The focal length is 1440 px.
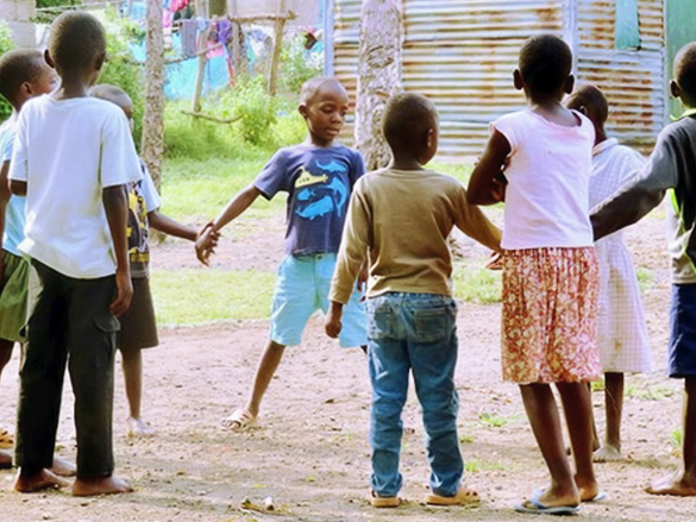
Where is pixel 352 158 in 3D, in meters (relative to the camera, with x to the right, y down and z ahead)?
(0.02, -0.44, 6.15)

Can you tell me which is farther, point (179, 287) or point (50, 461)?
point (179, 287)

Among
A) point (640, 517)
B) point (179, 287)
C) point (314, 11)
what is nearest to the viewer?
point (640, 517)

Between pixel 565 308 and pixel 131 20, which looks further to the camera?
pixel 131 20

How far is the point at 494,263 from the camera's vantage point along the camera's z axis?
4792mm

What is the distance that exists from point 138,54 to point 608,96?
9713 millimetres

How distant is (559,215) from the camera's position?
462 cm

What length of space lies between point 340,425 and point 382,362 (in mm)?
1781

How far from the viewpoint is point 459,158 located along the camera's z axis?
778 inches

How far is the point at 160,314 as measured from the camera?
33.0 feet

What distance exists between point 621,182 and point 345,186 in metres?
1.20

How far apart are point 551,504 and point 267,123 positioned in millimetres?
17024

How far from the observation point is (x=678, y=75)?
16.1 feet

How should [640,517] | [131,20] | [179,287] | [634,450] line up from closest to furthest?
[640,517], [634,450], [179,287], [131,20]

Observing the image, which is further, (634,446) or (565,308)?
(634,446)

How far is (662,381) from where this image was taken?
7428mm

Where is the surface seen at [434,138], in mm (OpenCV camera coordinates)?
(294, -415, 4878)

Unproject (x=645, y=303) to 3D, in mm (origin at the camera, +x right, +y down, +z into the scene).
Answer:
(2078, 299, 10058)

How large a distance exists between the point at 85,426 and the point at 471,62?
1537 centimetres

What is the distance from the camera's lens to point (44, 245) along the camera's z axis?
4.90 metres

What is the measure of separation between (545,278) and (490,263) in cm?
26

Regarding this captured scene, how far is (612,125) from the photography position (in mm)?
19446

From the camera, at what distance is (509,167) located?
466 cm
